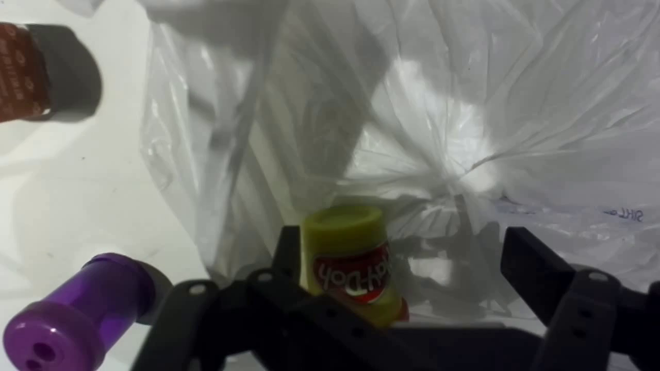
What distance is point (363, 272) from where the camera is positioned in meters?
0.159

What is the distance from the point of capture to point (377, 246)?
0.163 m

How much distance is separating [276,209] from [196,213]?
4.5cm

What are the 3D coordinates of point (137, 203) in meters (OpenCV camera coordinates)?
(-0.107, 0.008, 0.208)

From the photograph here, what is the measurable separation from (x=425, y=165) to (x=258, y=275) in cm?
9.8

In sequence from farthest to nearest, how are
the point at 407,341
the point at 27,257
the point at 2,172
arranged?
the point at 27,257, the point at 2,172, the point at 407,341

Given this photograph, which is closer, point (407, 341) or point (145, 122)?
point (407, 341)

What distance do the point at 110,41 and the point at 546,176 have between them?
211mm

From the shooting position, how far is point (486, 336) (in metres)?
0.093

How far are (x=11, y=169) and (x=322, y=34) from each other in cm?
18.9

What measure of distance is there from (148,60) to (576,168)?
0.663 feet

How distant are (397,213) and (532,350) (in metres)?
0.104

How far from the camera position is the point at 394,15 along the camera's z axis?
157 millimetres

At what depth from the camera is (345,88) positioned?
171 mm

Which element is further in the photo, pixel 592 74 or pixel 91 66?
pixel 91 66

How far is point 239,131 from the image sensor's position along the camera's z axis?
7.22 inches

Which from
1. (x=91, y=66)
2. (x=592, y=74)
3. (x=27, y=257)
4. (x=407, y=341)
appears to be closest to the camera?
(x=407, y=341)

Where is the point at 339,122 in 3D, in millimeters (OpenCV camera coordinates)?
(3, -31, 176)

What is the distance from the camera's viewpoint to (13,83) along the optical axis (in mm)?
167

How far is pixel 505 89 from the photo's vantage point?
16.1 centimetres

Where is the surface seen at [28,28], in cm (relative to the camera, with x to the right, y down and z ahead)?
(-14.5, -7.6, 18.0)

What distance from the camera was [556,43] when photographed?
152mm
